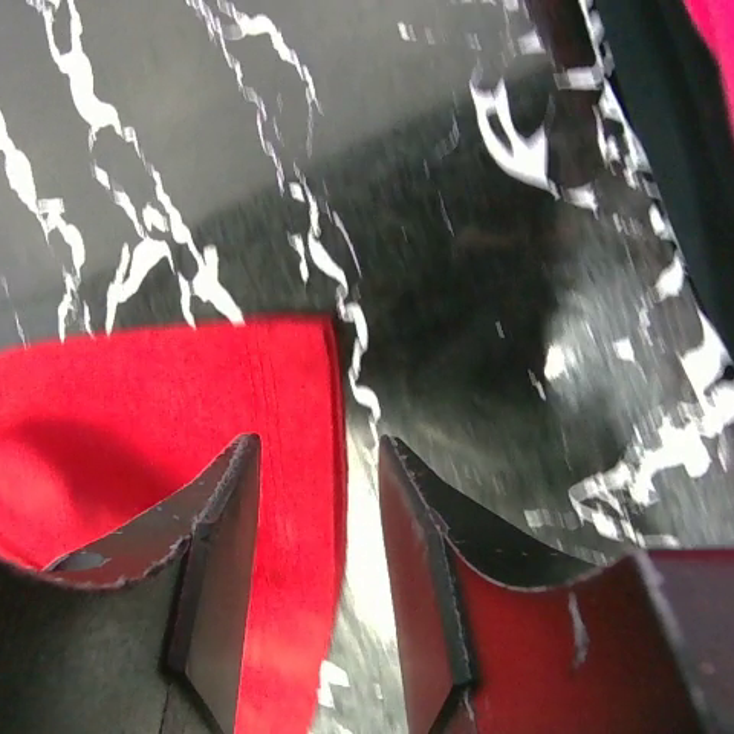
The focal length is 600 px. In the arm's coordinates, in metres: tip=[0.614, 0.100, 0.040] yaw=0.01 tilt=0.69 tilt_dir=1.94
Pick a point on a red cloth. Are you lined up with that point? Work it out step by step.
Red cloth: at (20, 454)
Going straight down, the gripper lands at: (342, 422)
Offset right in the image ≈ -0.102 m
Offset up in the image ≈ -0.015 m
Image right, in the arm's axes = (cos(yaw), sin(yaw)) = (cos(0.01), sin(0.01)) = (1.000, 0.010)
Image up, in the arm's axes = (-sin(yaw), cos(yaw)) = (-0.010, 1.000)
Move = offset right · image right + offset up · image up = -0.102 · (1.000, 0.010) + (-0.015) · (-0.010, 1.000) = (-0.102, -0.016) m
Goal = tip + move = (0.614, 0.100) + (-0.102, -0.016) = (0.512, 0.084) m
Distance to move = √((-0.102)² + (-0.016)²) = 0.103 m
Lined up (within 0.02 m)? 0.103 ≥ 0.02, so no
